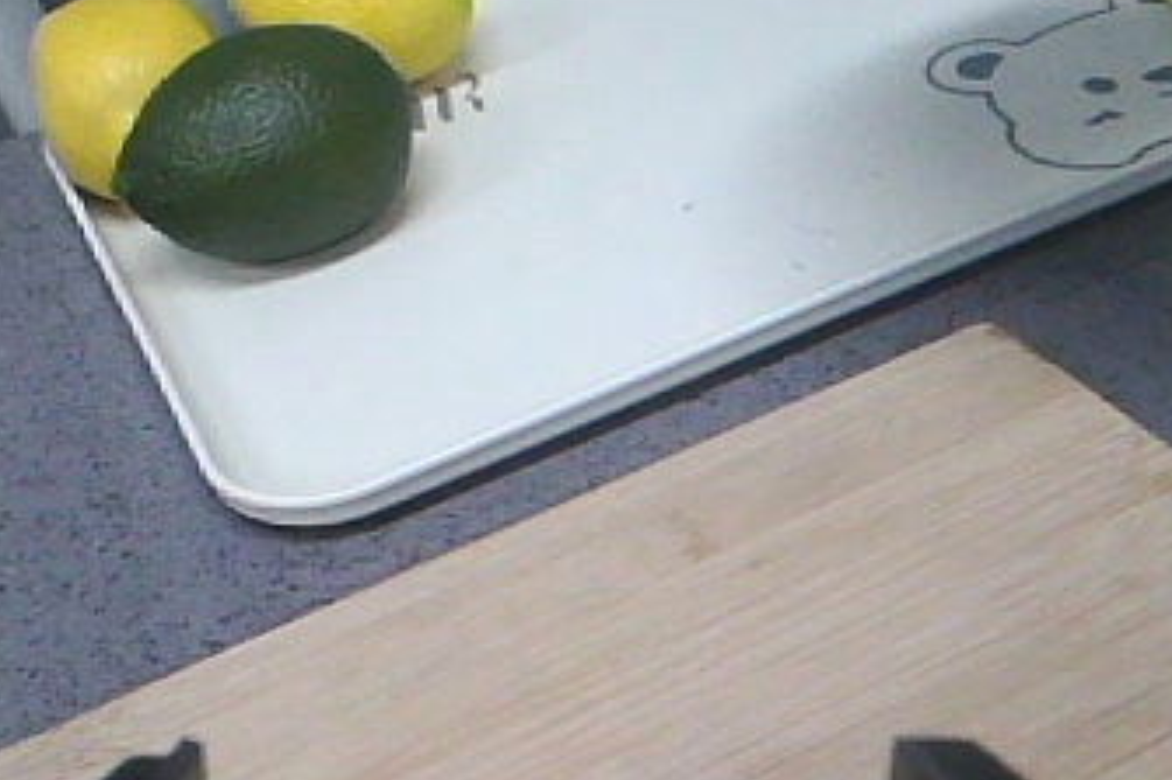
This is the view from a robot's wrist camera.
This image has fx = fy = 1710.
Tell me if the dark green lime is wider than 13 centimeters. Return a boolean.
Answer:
false
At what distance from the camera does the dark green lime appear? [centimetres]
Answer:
approx. 46 centimeters
